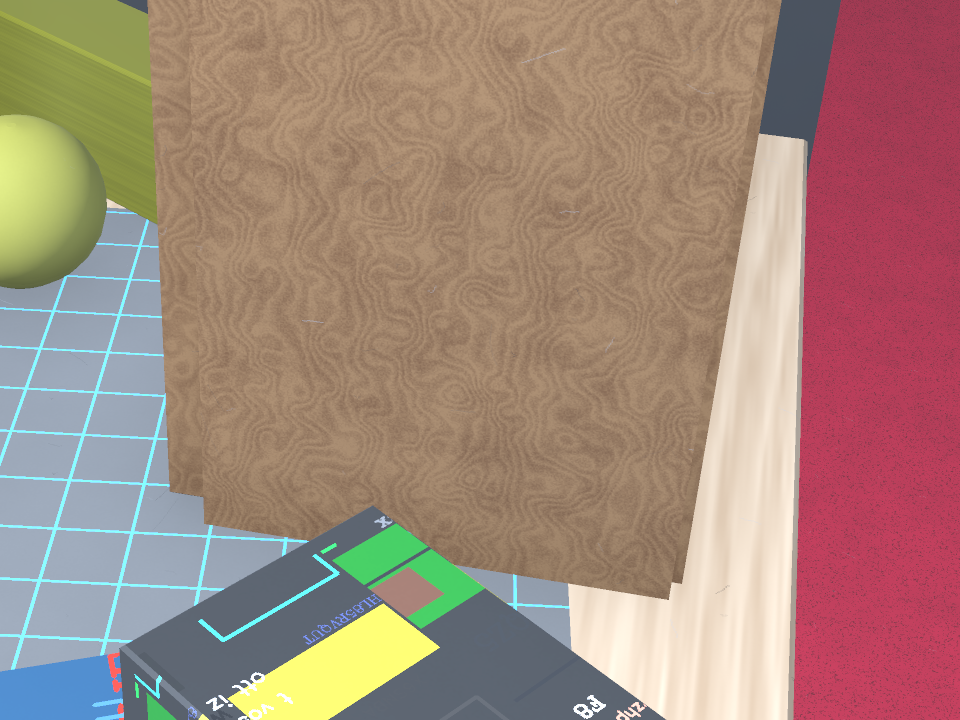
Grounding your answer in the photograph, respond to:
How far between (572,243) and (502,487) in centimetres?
9.1

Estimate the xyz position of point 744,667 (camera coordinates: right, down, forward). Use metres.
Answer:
(0.080, 0.093, 0.552)

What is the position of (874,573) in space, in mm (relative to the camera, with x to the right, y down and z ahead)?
(439, 238, 2026)

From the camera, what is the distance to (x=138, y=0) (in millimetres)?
954

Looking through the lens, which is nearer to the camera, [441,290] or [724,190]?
[724,190]

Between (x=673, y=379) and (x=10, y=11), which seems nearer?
(x=673, y=379)

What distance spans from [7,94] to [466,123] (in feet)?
1.11

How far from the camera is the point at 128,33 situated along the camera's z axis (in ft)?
2.40

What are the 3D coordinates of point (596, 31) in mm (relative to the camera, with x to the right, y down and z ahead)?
(30, -85, 469)

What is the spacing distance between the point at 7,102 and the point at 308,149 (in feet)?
1.00

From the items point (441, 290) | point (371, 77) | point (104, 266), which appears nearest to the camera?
point (371, 77)

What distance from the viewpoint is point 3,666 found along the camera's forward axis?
1.746 ft

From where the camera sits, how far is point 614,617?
56.7 centimetres

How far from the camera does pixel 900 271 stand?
2.56 meters

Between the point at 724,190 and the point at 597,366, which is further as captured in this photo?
the point at 597,366

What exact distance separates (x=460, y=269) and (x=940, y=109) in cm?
260.2

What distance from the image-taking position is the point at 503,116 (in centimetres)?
48.7

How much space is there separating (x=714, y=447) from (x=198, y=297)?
201 mm

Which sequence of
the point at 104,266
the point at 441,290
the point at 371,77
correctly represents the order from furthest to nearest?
1. the point at 104,266
2. the point at 441,290
3. the point at 371,77

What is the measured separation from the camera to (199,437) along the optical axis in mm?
582

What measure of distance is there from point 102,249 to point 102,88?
6.4cm

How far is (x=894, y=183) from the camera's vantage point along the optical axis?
9.062 feet

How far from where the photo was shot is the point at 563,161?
1.614 feet
